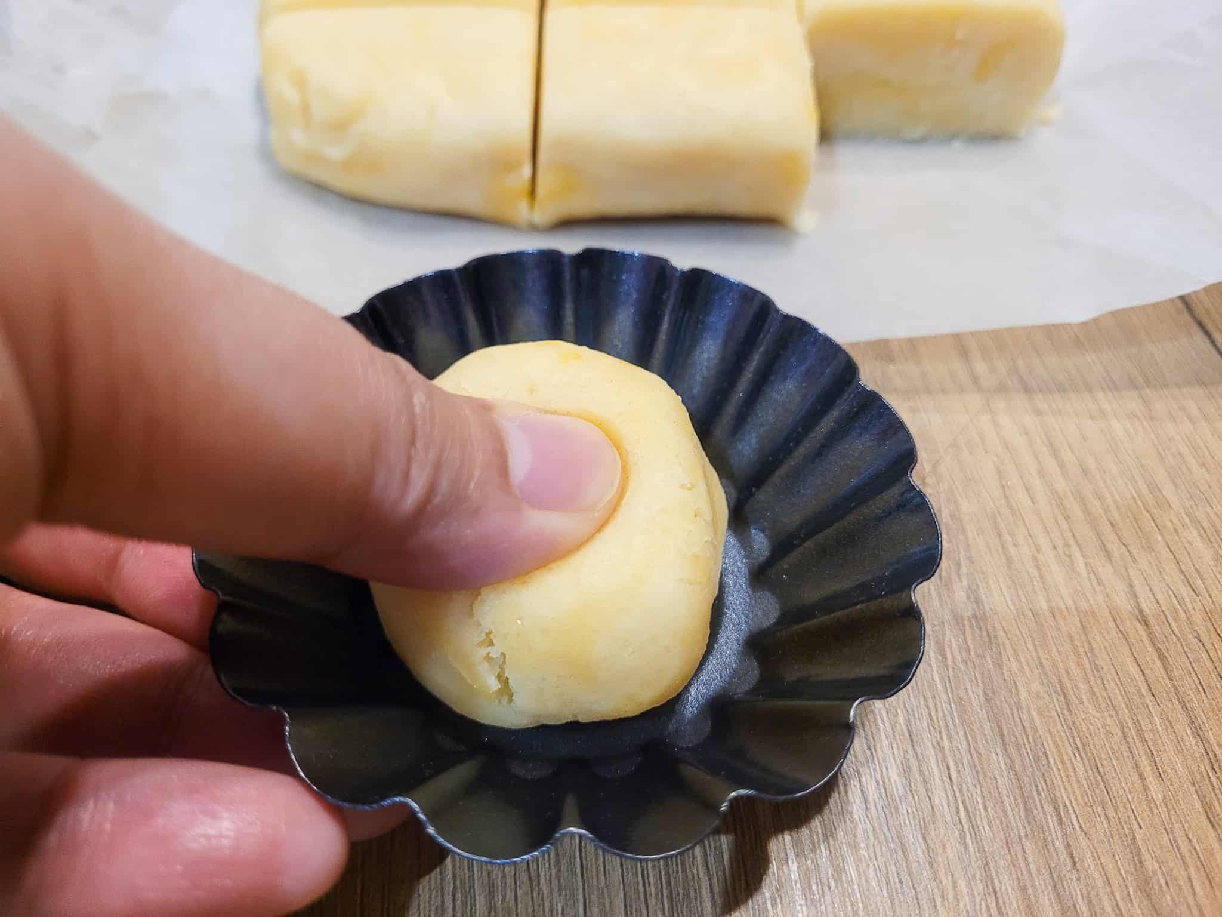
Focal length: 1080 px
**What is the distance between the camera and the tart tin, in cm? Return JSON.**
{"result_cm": 12.9}

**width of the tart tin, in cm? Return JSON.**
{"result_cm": 7.8}

